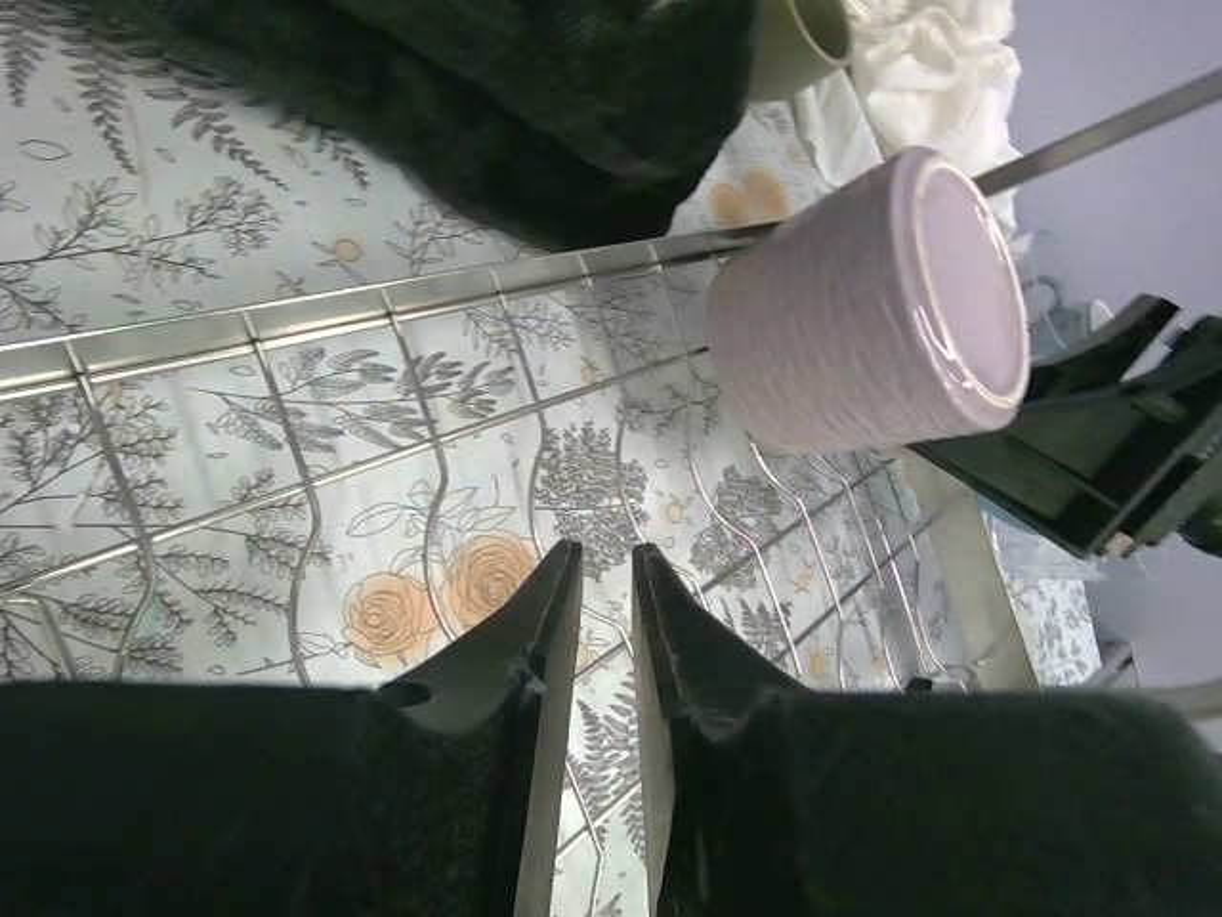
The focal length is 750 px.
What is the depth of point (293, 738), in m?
0.03
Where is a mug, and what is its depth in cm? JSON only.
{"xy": [869, 308], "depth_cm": 23.2}
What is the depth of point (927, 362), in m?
0.23
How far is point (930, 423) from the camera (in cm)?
24.4
